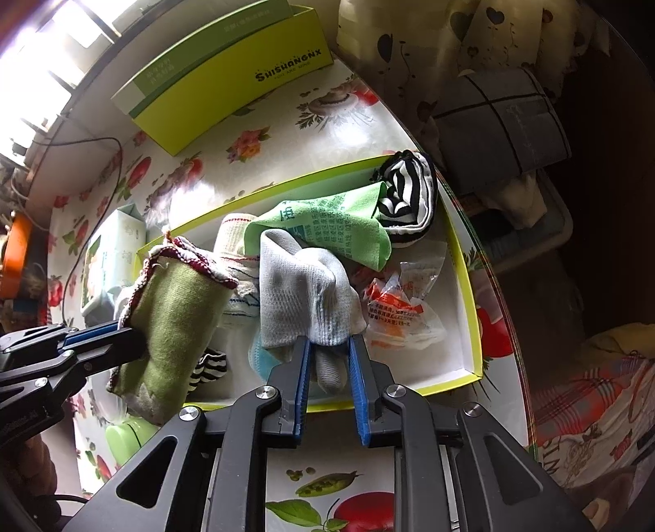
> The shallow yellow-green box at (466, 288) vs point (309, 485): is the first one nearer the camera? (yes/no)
Yes
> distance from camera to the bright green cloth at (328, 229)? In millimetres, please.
Looks like 140 millimeters.
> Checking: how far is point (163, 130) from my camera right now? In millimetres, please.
The depth is 249 millimeters.
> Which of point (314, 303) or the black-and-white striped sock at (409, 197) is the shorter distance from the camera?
Point (314, 303), I think.
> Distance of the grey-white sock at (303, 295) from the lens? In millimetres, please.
Around 120 millimeters.
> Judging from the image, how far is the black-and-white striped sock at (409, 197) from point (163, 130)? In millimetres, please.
It comes to 335 millimeters.
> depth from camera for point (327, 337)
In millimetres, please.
I'd say 115 millimeters.
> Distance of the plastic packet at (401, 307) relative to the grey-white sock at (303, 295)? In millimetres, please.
About 58 millimeters apart.
